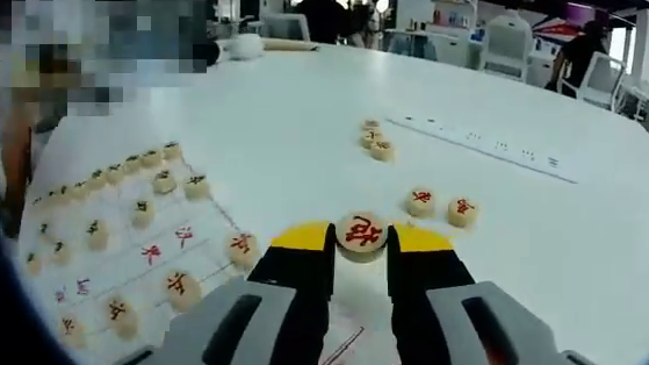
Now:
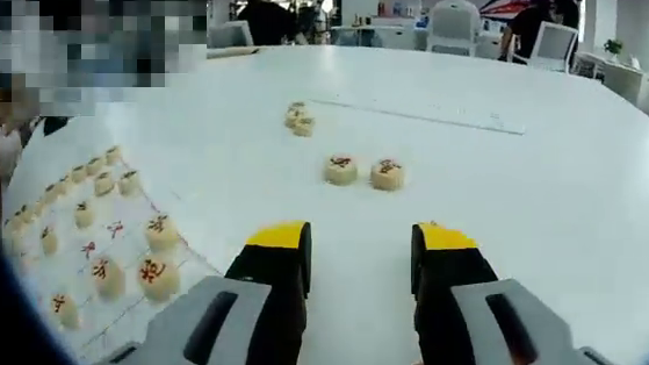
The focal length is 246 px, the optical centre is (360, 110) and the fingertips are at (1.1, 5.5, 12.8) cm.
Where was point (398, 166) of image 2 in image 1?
[473, 207]
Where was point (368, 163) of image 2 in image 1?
[445, 199]
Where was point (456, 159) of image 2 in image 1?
[516, 203]
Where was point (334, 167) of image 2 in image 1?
[417, 203]
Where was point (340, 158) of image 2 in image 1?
[422, 193]
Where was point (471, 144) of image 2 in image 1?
[528, 187]
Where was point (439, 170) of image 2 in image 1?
[503, 212]
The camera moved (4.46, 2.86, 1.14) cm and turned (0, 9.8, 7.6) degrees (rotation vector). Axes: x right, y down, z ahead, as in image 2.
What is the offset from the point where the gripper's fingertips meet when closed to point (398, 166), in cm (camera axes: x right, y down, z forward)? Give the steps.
In image 1: (473, 207)
Lens distortion: too large to triangulate
Depth by eye ~ 18.4 cm
Right of the camera ~ 3.0 cm
Down from the camera ~ 4.4 cm
From the fingertips = (right, down, depth) - fingertips = (3.0, 4.4, 18.4) - (1.1, 5.5, 12.8) = (1.9, -1.1, 5.6) cm
Between the fingers? no
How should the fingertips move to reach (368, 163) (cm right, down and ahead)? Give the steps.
In image 1: (445, 199)
Lens distortion: too large to triangulate
Depth by eye ~ 21.1 cm
Right of the camera = (x - centre x) * depth / focal length = (368 - 360) * 21.1 / 246 = 0.7 cm
Down from the camera = (y - centre y) * depth / focal length = (163 - 110) * 21.1 / 246 = 4.5 cm
From the fingertips = (right, down, depth) - fingertips = (0.7, 4.5, 21.1) - (1.1, 5.5, 12.8) = (-0.4, -1.0, 8.3) cm
Between the fingers? no
